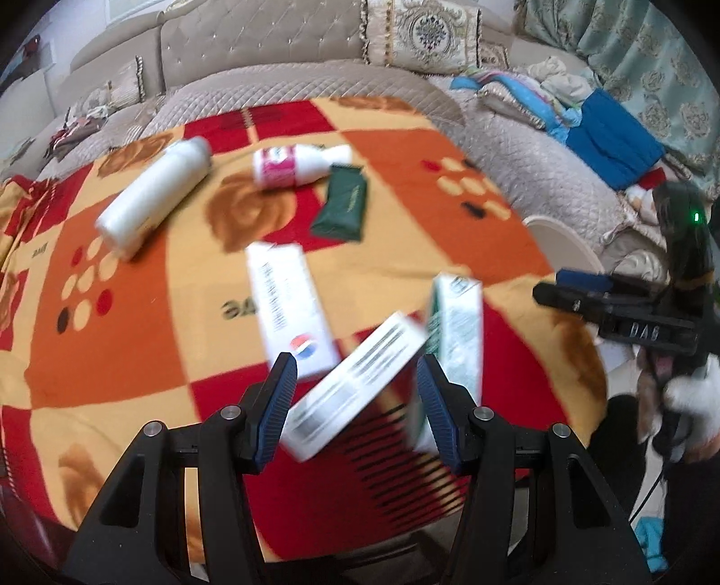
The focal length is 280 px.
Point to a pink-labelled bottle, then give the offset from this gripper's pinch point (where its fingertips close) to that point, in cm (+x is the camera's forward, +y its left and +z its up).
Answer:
(293, 166), offset (13.8, 6.7, 17.1)

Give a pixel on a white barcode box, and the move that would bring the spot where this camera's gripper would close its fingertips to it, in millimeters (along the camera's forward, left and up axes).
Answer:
(355,383), offset (16, 0, -14)

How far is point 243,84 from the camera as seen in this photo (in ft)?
2.642

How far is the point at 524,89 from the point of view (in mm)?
727

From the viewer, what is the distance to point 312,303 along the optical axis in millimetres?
204

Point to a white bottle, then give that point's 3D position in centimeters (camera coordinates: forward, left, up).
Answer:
[152, 198], at (22.4, 21.7, 10.2)

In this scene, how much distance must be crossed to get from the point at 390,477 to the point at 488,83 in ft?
4.399

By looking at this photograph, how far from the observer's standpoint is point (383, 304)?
0.232 m

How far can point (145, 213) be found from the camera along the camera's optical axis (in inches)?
8.62

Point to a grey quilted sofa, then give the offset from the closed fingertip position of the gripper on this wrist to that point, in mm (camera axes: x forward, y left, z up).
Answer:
(517, 152), offset (674, -597, 560)

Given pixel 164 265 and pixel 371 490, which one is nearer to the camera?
pixel 371 490

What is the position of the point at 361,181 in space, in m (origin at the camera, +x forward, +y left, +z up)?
(0.276, -0.005, 0.119)

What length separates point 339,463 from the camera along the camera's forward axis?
0.538 ft

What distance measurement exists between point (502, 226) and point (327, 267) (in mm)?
220

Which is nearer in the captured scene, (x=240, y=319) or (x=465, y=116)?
(x=240, y=319)

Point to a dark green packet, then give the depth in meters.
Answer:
[344,205], 0.264 meters

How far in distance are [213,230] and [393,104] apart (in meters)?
0.453

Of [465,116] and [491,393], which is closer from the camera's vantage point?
[491,393]

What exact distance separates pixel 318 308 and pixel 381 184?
0.625 feet

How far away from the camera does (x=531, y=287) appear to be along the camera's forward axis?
25.2 cm

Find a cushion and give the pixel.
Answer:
(428,35)

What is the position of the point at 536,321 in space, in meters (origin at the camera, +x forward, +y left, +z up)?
(0.232, -0.178, -0.027)

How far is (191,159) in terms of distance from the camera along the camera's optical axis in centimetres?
25.8
